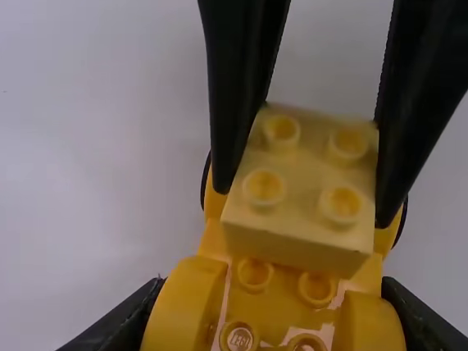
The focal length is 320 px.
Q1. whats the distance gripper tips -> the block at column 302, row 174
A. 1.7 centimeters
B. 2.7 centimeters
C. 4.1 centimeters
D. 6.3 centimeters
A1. C

